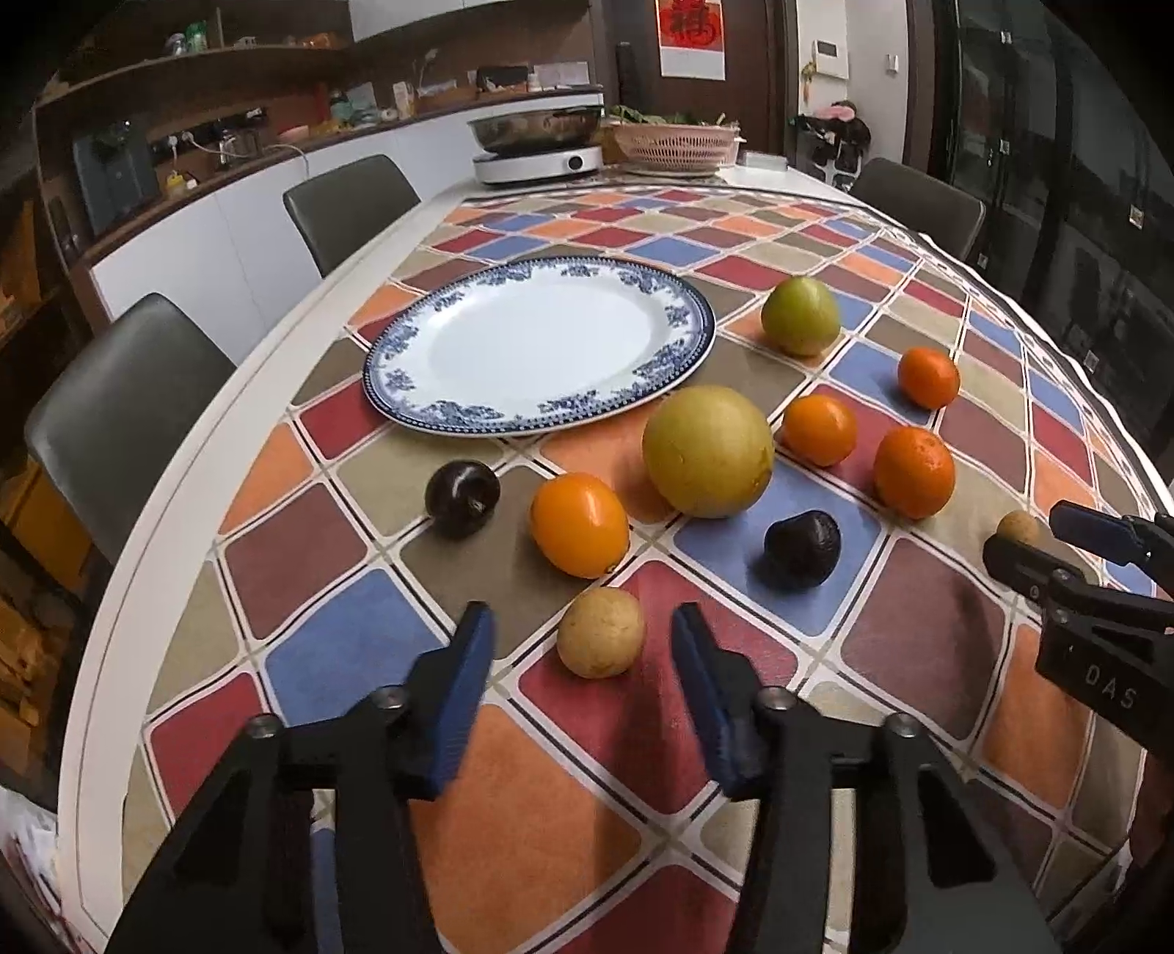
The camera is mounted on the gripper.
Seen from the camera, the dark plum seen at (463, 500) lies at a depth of 163 millimeters.
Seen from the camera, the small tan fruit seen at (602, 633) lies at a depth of 123 millimeters.
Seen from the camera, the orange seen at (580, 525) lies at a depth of 144 millimeters.
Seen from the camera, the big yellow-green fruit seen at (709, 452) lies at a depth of 143 millimeters.
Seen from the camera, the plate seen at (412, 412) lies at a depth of 213 millimeters.
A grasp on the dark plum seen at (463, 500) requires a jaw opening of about 30 millimeters.
